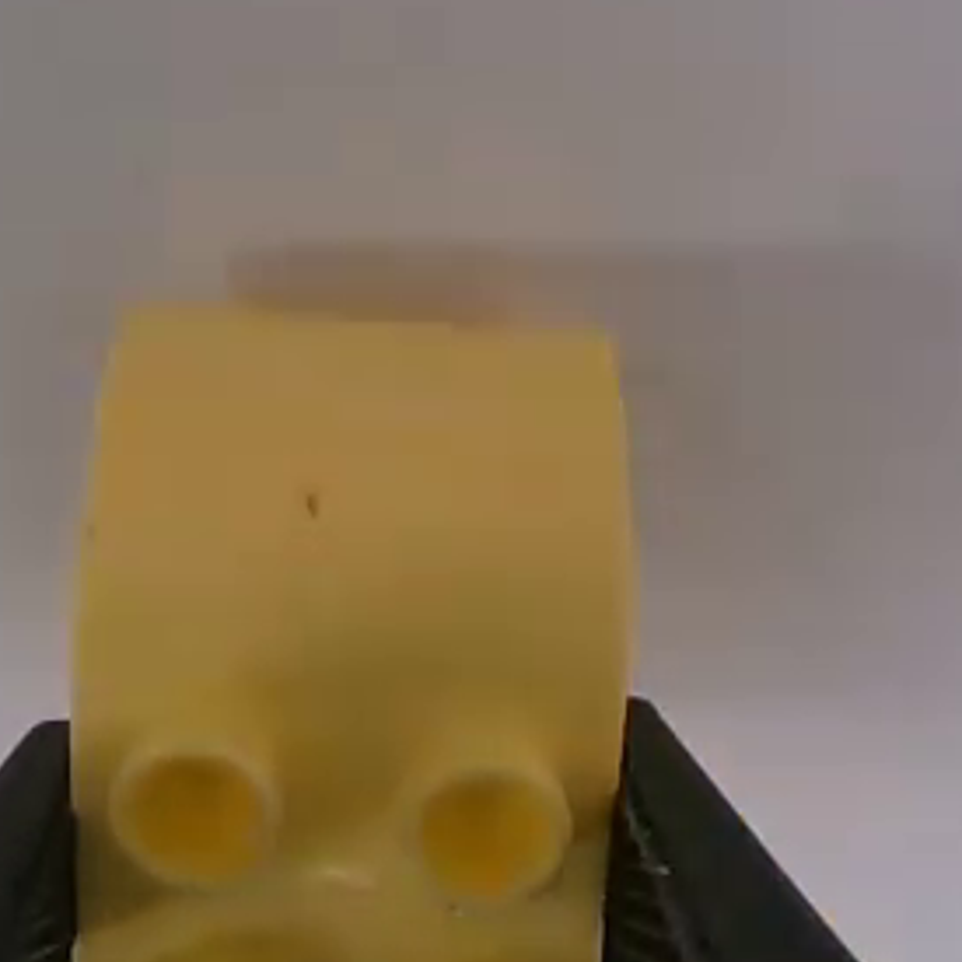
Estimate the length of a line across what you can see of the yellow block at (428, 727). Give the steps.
Physical size ≈ 3.1 cm
Endpoints: (74, 705), (619, 739)
Apparent size = sqrt((619 - 74)^2 + (739 - 705)^2) = 546 px
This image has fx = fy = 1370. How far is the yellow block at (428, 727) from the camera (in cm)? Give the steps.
Depth = focal length * physical size / apparent size = 1370 * 3.1 / 546 = 7.8 cm
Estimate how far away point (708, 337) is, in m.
0.103
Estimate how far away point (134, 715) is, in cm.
7.8
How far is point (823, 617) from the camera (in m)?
0.118
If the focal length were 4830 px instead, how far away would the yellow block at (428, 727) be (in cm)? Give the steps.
Depth = focal length * physical size / apparent size = 4830 * 3.1 / 546 = 27.4 cm
